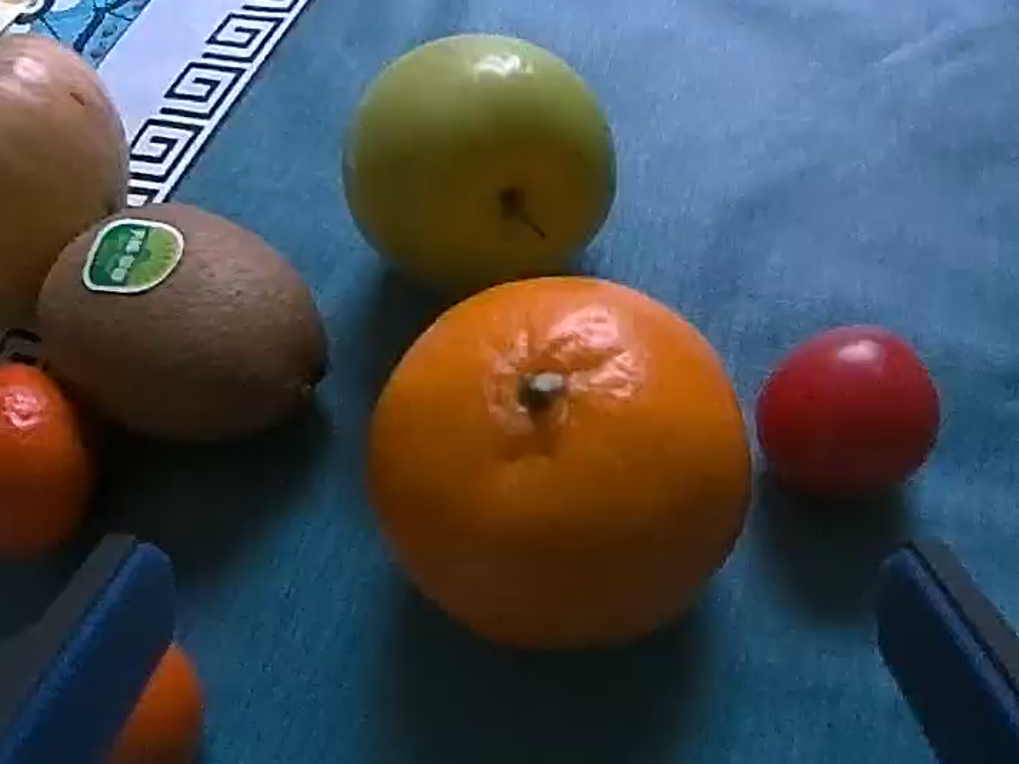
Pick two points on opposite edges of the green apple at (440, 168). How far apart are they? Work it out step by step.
Physical span ≈ 5.4 cm
Opposite edges: (345, 190), (609, 131)
Span in pixels = √((609 - 345)² + (190 - 131)²) = 271 px
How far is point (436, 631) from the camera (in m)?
0.15
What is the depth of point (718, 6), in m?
0.24
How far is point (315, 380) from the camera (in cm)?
16.9
